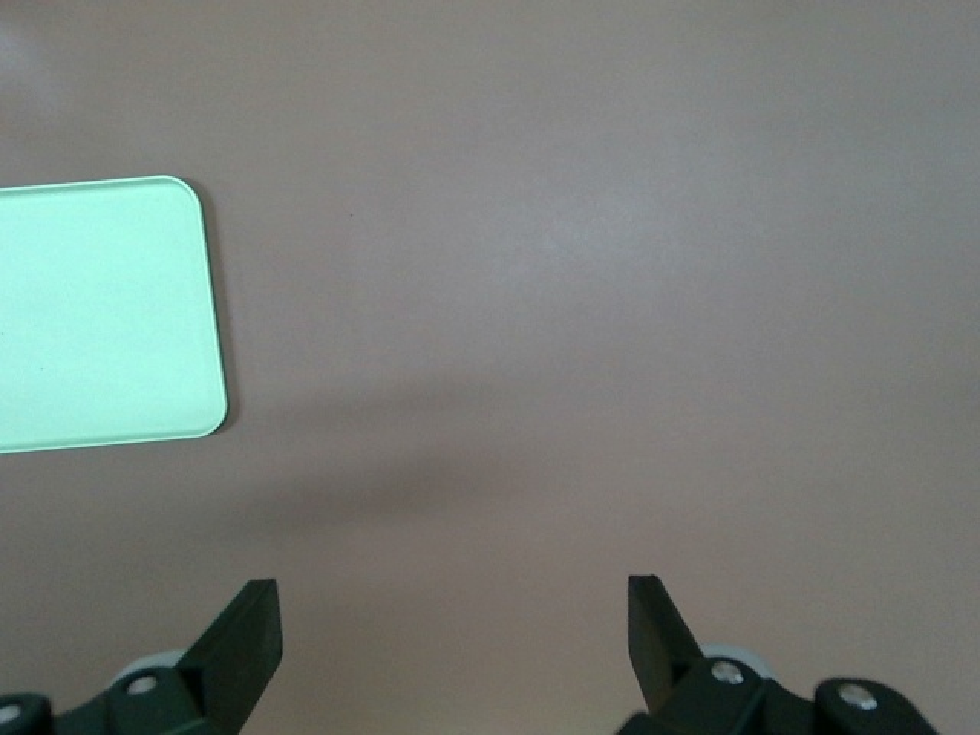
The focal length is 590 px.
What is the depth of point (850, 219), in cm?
59.7
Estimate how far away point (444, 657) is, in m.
0.651
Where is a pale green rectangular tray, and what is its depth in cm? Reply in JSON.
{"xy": [111, 351], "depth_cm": 60.9}
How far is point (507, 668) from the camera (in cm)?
65.3
